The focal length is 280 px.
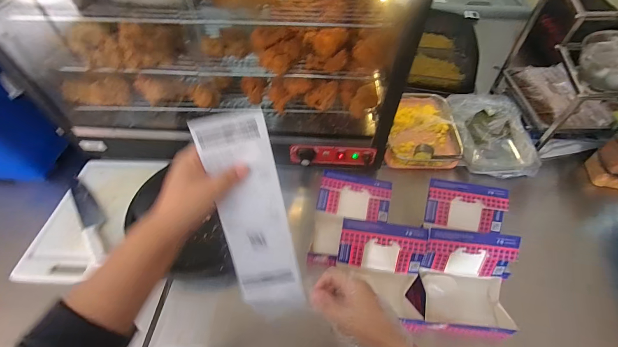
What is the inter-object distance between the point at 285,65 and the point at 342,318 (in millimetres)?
527

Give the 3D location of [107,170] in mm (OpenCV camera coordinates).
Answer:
(-591, -10, 833)

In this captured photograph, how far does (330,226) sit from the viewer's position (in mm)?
688

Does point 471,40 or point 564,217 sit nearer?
point 564,217

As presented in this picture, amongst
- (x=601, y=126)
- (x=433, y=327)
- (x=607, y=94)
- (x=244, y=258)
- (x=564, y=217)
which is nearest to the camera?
(x=244, y=258)

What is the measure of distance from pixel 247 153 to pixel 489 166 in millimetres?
747

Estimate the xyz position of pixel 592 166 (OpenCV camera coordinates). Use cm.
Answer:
(84.2, -2.0, 84.4)

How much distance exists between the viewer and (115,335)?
12.27 inches

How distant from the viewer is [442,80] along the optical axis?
112.0 centimetres

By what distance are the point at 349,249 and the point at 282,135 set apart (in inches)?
13.90

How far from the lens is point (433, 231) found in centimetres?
57.7

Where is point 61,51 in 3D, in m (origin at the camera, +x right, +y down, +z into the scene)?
(-0.590, -0.291, 0.676)

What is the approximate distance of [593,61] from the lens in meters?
0.719

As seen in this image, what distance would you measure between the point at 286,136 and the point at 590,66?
0.791m

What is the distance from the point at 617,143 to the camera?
766mm

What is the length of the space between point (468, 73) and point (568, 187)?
522 millimetres

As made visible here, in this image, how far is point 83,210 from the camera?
0.746m

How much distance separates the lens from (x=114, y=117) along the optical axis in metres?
0.814

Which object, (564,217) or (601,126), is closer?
(601,126)

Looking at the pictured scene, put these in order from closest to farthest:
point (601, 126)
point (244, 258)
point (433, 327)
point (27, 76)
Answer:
point (244, 258) → point (433, 327) → point (27, 76) → point (601, 126)

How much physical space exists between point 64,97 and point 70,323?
2.254 ft

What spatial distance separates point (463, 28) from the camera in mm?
1231

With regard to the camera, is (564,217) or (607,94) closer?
(607,94)
